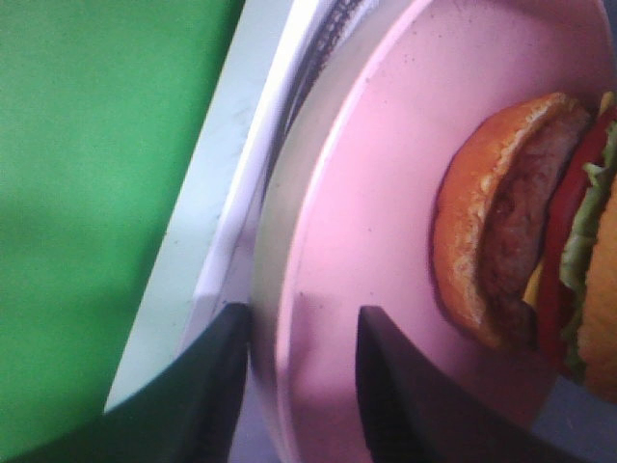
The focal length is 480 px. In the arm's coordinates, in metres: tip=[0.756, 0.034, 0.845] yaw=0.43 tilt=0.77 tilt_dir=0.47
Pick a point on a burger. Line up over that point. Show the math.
Burger: pixel (521, 222)
Where the gripper would land: (245, 301)
Offset right in the picture ≈ 0.078 m
Offset up in the picture ≈ 0.016 m
Picture right, in the arm's axes = (cos(yaw), sin(yaw)) = (cos(0.43), sin(0.43)) = (0.909, 0.417)
Picture up, in the arm's axes = (-sin(yaw), cos(yaw)) = (-0.417, 0.909)
Move = offset right × picture right + offset up × picture up = 0.078 × (0.909, 0.417) + 0.016 × (-0.417, 0.909) = (0.064, 0.047) m
Goal = tip + move = (0.756, 0.034) + (0.064, 0.047) = (0.820, 0.081) m
Distance to move = √(0.064² + 0.047²) = 0.079 m
Already lined up (within 0.02 m)? 0.079 ≥ 0.02, so no
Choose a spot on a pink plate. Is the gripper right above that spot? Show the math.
Pink plate: pixel (376, 193)
Where the gripper would land: (245, 301)
Offset right in the picture ≈ 0.050 m
Offset up in the picture ≈ 0.023 m
Picture right, in the arm's axes = (cos(yaw), sin(yaw)) = (cos(0.43), sin(0.43)) = (0.909, 0.417)
Picture up, in the arm's axes = (-sin(yaw), cos(yaw)) = (-0.417, 0.909)
Move = offset right × picture right + offset up × picture up = 0.050 × (0.909, 0.417) + 0.023 × (-0.417, 0.909) = (0.036, 0.042) m
Goal = tip + move = (0.756, 0.034) + (0.036, 0.042) = (0.792, 0.076) m
Distance to move = √(0.036² + 0.042²) = 0.055 m
Lined up (within 0.02 m)? 0.055 ≥ 0.02, so no
